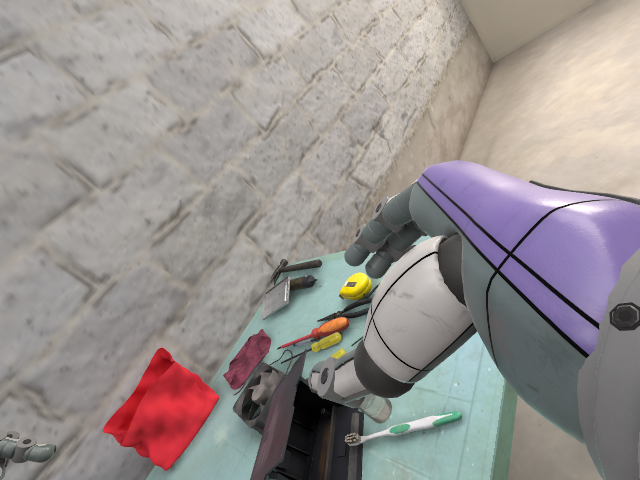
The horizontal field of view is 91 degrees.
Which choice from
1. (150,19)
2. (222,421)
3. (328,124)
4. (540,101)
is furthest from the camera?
(540,101)

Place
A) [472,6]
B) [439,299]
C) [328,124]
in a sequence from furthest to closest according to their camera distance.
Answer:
[472,6], [328,124], [439,299]

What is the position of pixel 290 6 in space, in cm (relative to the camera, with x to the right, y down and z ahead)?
(-15.1, -119.9, 161.1)

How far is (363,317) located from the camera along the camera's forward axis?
0.689 m

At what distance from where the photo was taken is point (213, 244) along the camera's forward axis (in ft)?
3.707

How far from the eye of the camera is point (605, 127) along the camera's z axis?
160.8 cm

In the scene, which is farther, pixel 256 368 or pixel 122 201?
pixel 122 201

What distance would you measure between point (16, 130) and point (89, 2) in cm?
51.6

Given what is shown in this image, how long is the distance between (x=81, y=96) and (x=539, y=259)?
1.270 m

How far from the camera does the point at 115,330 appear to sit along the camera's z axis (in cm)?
90.7

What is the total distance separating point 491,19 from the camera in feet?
10.206

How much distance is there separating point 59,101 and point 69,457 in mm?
979

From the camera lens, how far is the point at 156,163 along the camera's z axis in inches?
41.90

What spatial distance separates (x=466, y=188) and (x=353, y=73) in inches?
78.02

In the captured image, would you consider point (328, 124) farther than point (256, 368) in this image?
Yes

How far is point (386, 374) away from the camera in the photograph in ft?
0.333

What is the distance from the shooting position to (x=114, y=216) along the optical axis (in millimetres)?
958

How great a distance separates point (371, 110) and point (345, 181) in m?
0.559

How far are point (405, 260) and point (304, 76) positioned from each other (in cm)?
170.4

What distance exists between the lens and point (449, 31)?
9.166 feet

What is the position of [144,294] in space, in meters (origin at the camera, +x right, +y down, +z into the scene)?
(-0.540, 0.168, 0.965)

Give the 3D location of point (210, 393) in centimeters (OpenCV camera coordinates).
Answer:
(-30.6, 42.9, 87.7)

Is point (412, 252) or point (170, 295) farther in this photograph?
point (170, 295)
